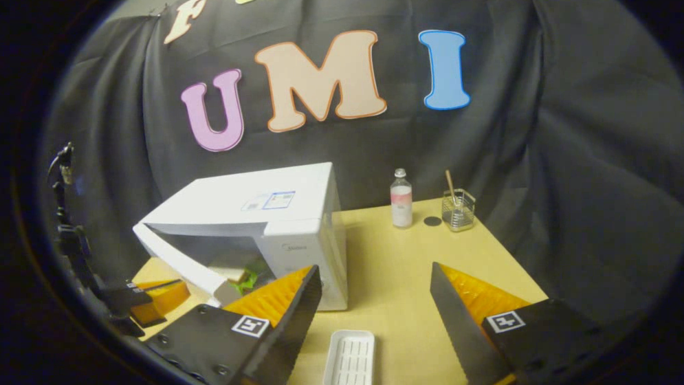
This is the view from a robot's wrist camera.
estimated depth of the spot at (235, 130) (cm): 65.2
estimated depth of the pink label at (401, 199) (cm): 58.5
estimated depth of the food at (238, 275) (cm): 39.5
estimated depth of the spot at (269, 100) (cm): 59.2
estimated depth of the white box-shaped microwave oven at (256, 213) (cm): 33.4
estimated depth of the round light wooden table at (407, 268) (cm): 47.5
